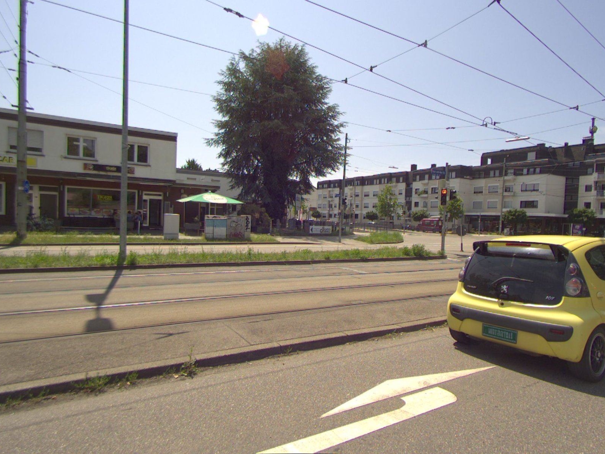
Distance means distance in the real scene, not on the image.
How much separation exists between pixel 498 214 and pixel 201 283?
64.0 metres

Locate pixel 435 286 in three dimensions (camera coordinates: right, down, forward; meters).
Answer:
(3.13, 1.35, 8.80)

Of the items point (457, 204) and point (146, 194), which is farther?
point (457, 204)

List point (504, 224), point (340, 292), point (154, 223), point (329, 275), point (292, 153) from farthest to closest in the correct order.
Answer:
point (504, 224) > point (292, 153) > point (154, 223) > point (329, 275) > point (340, 292)

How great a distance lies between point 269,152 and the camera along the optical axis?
3815 centimetres

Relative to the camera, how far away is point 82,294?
646 centimetres

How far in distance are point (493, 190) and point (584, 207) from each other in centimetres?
1411

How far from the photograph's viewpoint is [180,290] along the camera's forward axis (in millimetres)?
7200

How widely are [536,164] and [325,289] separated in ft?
226

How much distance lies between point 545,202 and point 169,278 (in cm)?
7019

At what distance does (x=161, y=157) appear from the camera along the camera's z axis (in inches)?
1043

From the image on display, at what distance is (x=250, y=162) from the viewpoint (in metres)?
37.1

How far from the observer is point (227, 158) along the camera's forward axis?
36572 mm

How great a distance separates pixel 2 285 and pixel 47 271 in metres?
1.60

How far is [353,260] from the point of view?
13340mm

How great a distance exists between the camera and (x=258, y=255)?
39.9 ft

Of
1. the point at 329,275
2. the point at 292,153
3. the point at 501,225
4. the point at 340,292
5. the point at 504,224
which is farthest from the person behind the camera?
the point at 501,225

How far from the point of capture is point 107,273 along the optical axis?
28.6 feet

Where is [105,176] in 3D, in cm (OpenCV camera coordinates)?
(-1301, -322, 2448)

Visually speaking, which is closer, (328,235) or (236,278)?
(236,278)

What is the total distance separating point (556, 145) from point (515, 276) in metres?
77.4

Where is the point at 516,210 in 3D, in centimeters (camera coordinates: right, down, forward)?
(3498, -260, 6102)

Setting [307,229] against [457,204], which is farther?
[457,204]
